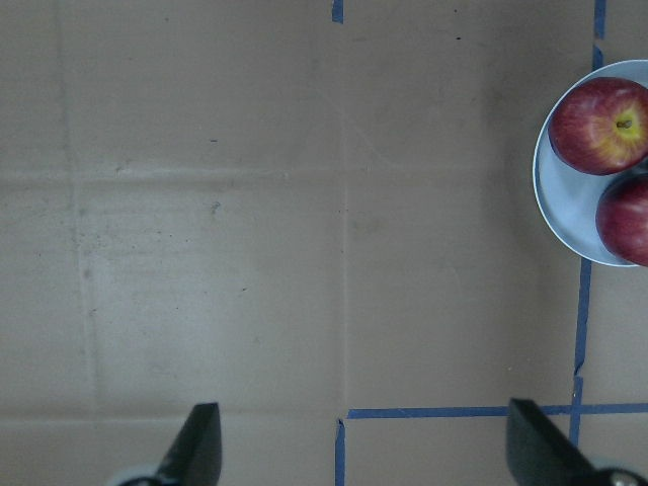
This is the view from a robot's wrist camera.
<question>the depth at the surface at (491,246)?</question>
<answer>44.0 cm</answer>
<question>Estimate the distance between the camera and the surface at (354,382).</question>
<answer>45.7 cm</answer>
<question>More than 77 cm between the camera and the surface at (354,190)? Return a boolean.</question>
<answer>false</answer>
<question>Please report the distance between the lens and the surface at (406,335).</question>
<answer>45.1 cm</answer>
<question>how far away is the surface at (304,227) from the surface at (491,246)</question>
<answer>17.6 cm</answer>
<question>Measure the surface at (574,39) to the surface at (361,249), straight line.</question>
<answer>26.5 cm</answer>
